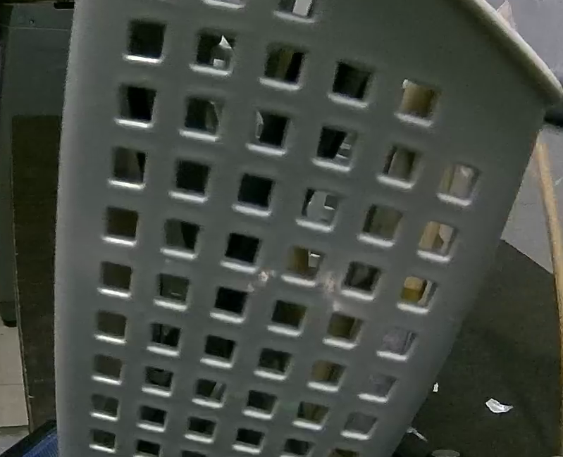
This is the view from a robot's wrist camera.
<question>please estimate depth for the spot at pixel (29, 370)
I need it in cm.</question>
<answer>18.3cm</answer>
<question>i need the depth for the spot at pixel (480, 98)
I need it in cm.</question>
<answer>7.3cm</answer>
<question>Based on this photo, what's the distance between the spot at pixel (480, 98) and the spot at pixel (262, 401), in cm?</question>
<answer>6.6cm</answer>
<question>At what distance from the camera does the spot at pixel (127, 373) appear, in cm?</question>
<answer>9.1cm</answer>
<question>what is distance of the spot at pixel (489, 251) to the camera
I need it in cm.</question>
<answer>8.2cm</answer>
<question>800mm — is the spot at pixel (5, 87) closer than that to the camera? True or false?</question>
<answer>false</answer>
